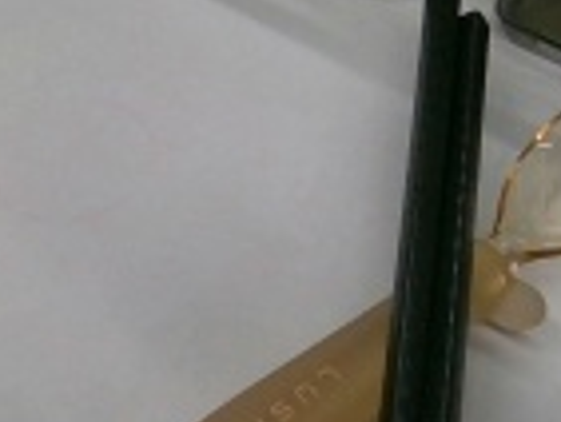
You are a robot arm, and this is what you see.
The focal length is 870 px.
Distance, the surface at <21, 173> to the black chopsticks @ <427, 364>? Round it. 4 inches or so.
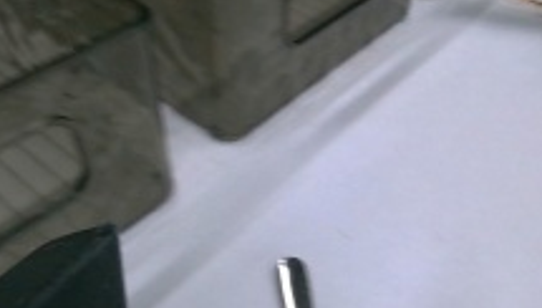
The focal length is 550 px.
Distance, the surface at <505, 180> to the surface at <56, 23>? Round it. 7 inches or so.
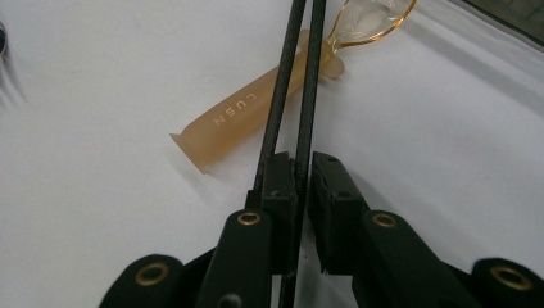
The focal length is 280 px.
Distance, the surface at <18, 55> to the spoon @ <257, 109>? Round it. 5 inches or so.
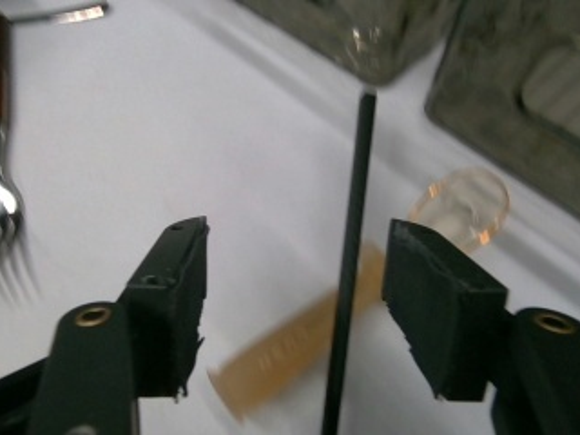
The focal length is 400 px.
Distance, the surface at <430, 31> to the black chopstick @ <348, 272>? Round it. 5 inches or so.
